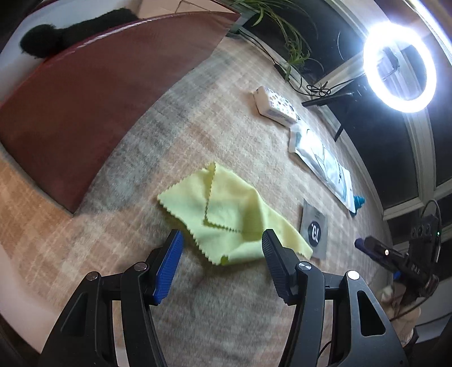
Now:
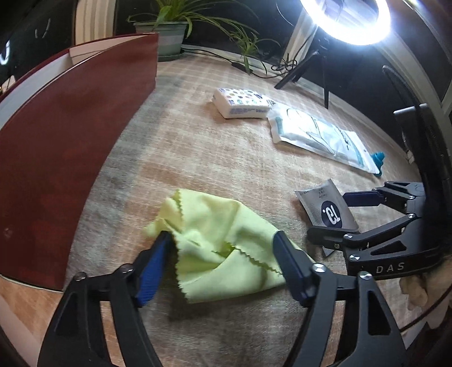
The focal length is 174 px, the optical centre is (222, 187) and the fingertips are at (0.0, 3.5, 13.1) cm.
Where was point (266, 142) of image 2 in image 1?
[283, 148]
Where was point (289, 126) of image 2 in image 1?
[304, 143]
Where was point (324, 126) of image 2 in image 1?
[328, 155]
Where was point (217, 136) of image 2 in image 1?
[250, 126]
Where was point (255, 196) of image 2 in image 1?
[265, 186]
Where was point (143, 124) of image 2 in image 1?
[194, 85]
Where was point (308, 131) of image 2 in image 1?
[316, 154]
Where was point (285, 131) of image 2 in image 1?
[300, 146]
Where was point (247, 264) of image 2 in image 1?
[253, 242]
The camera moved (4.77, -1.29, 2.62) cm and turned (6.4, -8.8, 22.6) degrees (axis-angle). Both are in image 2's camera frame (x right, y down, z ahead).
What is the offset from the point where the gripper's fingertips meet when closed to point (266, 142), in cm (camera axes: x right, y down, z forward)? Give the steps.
In image 1: (283, 148)
Lens distortion: small
Without the rotation = (283, 148) rotated by (-6.4, 8.8, -22.6) degrees = (295, 140)
Disparity in x = 295 − 266 = 29 px
Pixels from centre = 295 − 222 = 73 px
Depth = (focal length × move right − pixels from centre × move ahead) ÷ disparity = (174 × 4.77 − 73 × 2.62) ÷ 29 = (829.98 − 191.26) ÷ 29 = 638.72 ÷ 29 = 22.0 cm
Right of the camera ≈ 5.8 cm
Down from the camera ≈ -6.0 cm
Offset = (right, down, depth) − fingertips = (5.8, -6.0, 22.0) − (0.0, 3.5, 13.1) = (5.8, -9.5, 8.9) cm
Between the fingers? no
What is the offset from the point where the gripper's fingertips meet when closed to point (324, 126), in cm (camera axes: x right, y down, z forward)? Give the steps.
In image 1: (328, 155)
Lens distortion: too large to triangulate
Depth by eye ≈ 25.4 cm
Right of the camera ≈ 17.8 cm
Down from the camera ≈ -10.8 cm
Offset = (right, down, depth) − fingertips = (17.8, -10.8, 25.4) − (0.0, 3.5, 13.1) = (17.8, -14.3, 12.3) cm
Between the fingers? no
